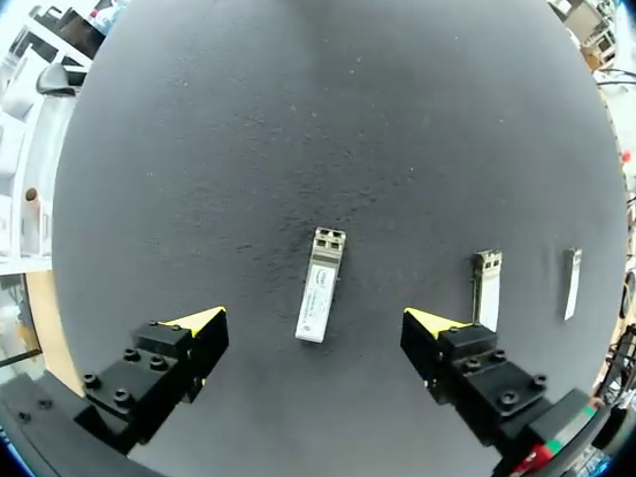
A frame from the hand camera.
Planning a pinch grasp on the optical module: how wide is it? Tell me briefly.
Measured across, the optical module comes to 14 mm.

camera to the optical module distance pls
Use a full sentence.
As far as I can tell, the optical module is 112 mm from the camera.

